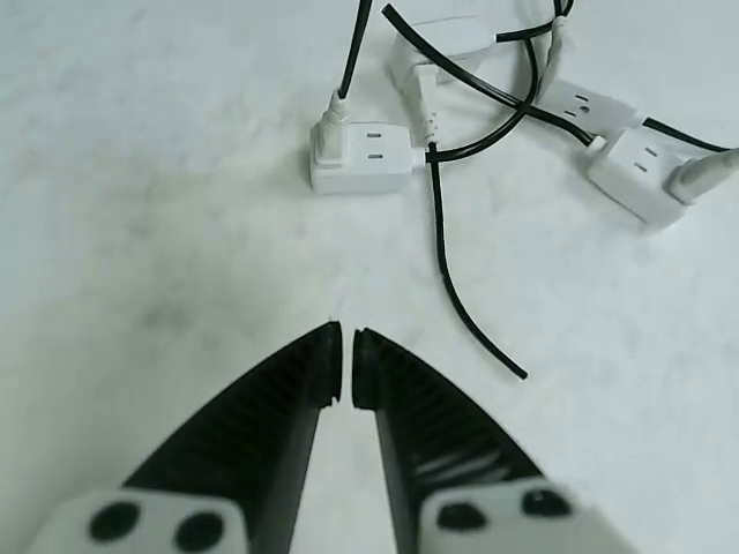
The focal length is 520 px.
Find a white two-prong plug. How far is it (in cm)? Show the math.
Position in the image: (358, 158)
Edge pixels: (311, 133), (406, 183)
Size in the image = sqrt((406 - 311)^2 + (183 - 133)^2) = 107 px
True size ≈ 5.3 cm
Distance = focal length * true size / size in the image = 520 * 5.3 / 107 = 25.8 cm
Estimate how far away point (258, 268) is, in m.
0.248
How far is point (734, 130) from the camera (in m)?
0.293
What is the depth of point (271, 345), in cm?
23.3
